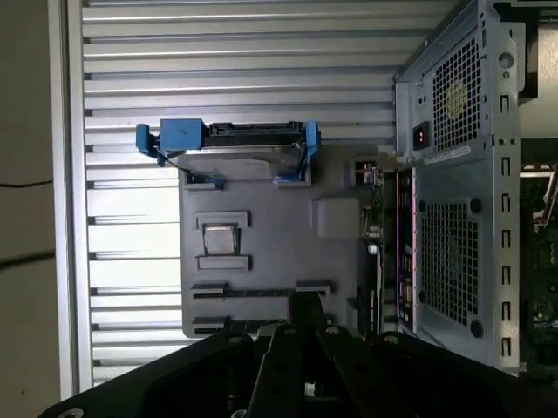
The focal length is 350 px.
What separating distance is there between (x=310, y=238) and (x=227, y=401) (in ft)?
0.891

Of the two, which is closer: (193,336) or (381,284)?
(381,284)

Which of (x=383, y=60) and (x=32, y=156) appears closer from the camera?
(x=383, y=60)

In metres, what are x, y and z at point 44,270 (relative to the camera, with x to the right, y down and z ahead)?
(-0.823, 0.201, 1.194)

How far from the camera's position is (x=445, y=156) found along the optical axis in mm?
262

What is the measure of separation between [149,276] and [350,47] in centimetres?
33.5

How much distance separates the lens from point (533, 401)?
0.075 metres

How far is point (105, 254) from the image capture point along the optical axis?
37.9 cm

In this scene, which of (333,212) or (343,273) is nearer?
(333,212)

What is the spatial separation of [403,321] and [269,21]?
0.351 meters

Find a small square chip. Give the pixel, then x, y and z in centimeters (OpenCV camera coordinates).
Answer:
(219, 239), at (-6.3, 2.8, 36.2)

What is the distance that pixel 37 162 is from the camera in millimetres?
1160

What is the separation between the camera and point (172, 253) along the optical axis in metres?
0.378

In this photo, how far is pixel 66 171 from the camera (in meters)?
0.375

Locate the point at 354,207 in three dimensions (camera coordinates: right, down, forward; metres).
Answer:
(0.051, -0.004, 0.234)

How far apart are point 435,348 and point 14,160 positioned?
1.440m

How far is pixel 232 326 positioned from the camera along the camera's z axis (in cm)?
35.8

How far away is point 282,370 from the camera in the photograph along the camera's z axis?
0.281ft
